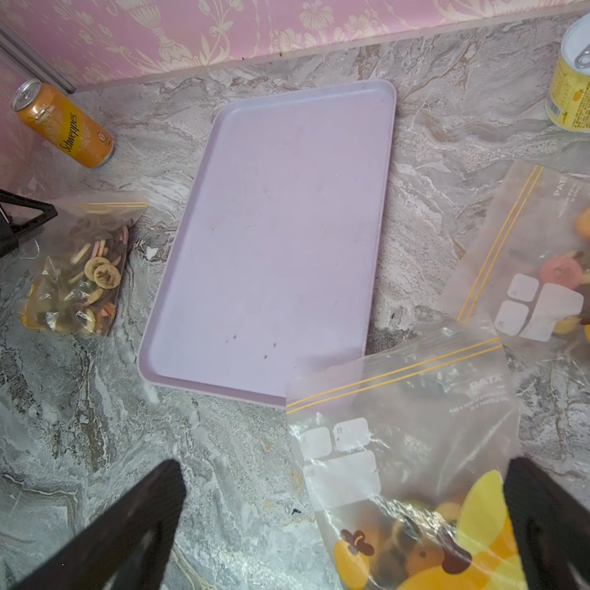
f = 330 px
Question: To photograph it on a seamless paper sweep, which of the lilac tray @ (262, 306) or the orange can @ (49, 113) would need the longer sheet?
Answer: the lilac tray

Question: To push the orange can @ (49, 113) off the farther of the photo's left and right edges, which side of it do I poke, right or left?
Answer: left

Question: On a crowded shelf, which would be easier to squeeze into a gap, the lilac tray @ (262, 306) or the orange can @ (49, 113)?
Answer: the orange can

Question: With x increasing rightward, is the step dx from the orange can @ (49, 113) to the image centre positive?
Answer: yes

